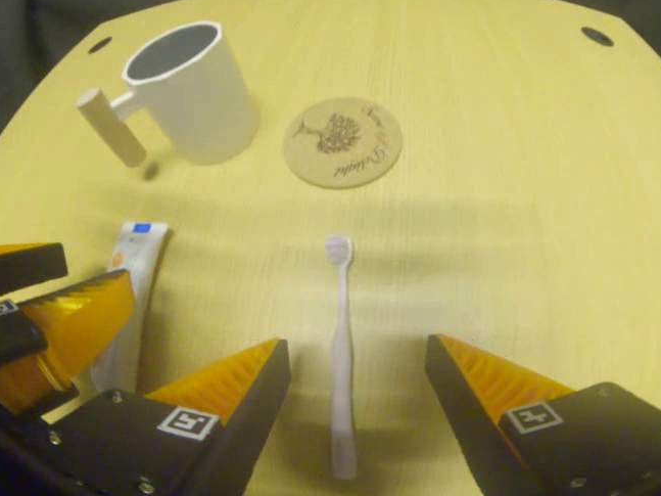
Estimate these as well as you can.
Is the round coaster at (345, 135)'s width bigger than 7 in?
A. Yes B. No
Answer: B.
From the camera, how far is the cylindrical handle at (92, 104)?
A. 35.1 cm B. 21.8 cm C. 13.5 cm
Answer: C.
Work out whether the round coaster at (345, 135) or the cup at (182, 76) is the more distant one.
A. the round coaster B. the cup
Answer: A.
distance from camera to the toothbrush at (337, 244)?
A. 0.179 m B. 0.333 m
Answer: A.
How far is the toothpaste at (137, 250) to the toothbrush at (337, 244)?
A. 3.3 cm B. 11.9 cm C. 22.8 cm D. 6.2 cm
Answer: B.
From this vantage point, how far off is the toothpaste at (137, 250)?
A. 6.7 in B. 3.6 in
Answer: A.
